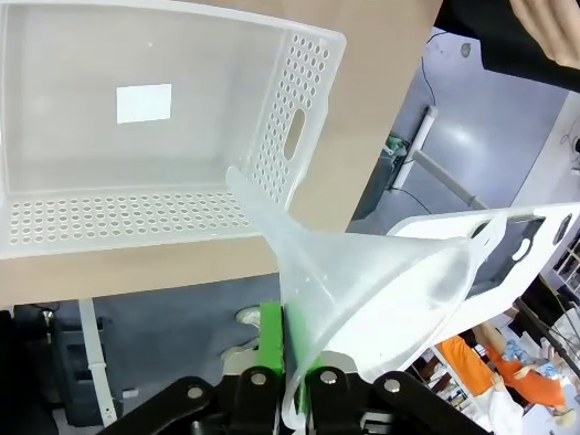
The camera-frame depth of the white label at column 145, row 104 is 34.1 centimeters.
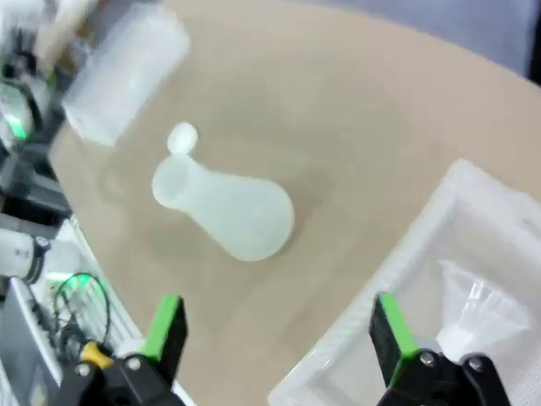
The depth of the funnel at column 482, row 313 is 28.5 centimeters.
